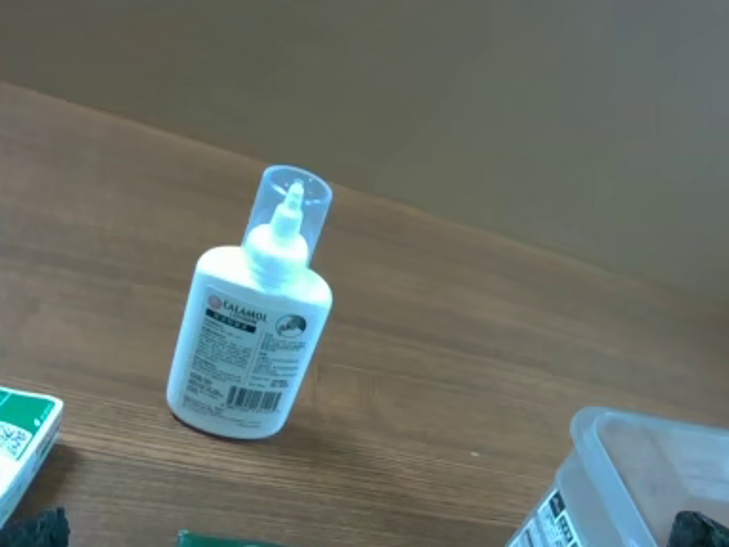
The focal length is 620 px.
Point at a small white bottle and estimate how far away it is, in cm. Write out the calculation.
Pixel: (259, 306)
Edges: (191, 284), (325, 320)
Size in pixels = sqrt((325 - 191)^2 + (320 - 284)^2) = 139 px
Physical size ≈ 6.1 cm
Depth = focal length * physical size / size in pixels = 620 * 6.1 / 139 = 27.2 cm
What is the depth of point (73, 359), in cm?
31.6
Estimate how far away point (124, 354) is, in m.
0.332
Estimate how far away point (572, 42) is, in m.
0.546
